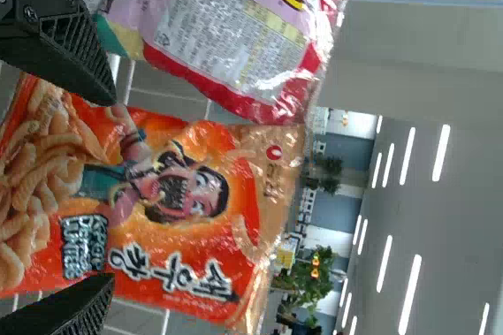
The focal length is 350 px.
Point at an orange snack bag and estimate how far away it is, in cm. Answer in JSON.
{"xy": [171, 204], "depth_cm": 23.0}
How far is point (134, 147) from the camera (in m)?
0.224
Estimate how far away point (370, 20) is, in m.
1.237
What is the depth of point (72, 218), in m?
0.219
